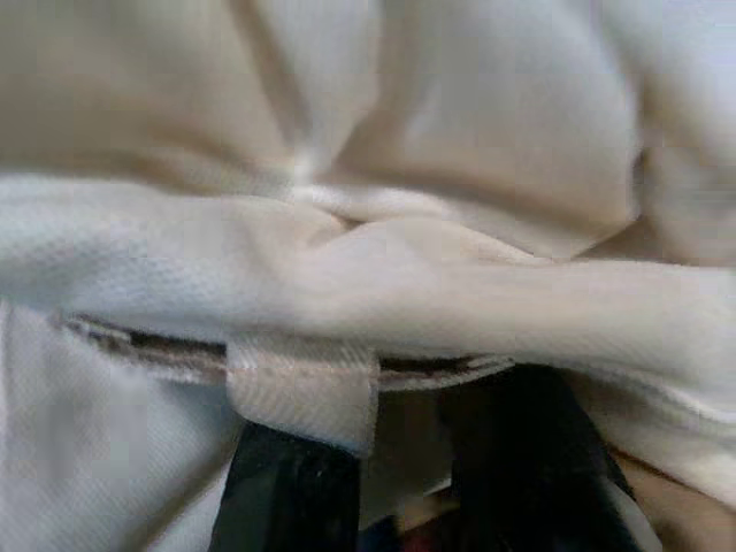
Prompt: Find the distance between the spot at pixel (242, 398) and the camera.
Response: 57 millimetres

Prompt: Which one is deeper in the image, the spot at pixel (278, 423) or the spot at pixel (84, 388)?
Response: the spot at pixel (84, 388)

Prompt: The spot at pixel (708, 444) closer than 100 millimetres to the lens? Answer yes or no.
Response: yes

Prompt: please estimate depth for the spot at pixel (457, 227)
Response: 66 millimetres

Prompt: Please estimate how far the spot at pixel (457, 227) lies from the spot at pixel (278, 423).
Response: 35 millimetres

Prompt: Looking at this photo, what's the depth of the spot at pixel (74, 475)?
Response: 77 millimetres

